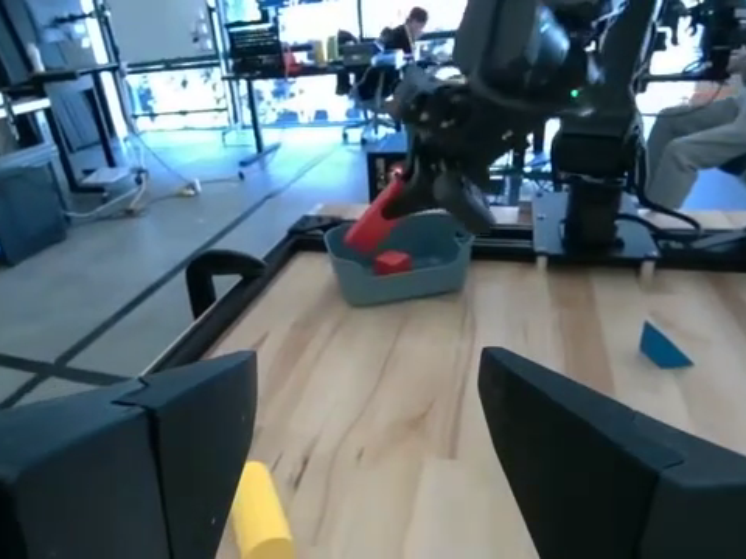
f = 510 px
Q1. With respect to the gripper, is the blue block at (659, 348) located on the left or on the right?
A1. right

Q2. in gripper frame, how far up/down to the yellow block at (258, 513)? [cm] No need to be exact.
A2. It's 17cm down in the gripper's frame.

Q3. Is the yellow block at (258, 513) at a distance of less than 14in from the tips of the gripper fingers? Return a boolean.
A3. True

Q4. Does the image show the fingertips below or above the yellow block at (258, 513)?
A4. In the image, the fingertips are above the yellow block at (258, 513).

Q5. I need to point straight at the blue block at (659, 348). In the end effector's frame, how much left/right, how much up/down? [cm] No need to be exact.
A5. Move the gripper 27cm right and 14cm down.

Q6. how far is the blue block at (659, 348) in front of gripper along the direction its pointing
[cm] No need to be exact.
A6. 27cm along the approach axis.

